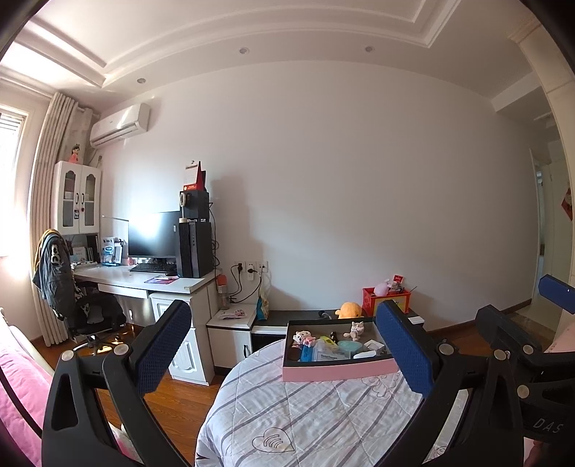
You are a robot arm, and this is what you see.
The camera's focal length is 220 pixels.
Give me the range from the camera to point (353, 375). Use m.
0.42

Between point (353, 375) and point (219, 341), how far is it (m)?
1.13

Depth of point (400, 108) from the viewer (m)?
1.60

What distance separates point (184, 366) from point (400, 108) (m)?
2.66

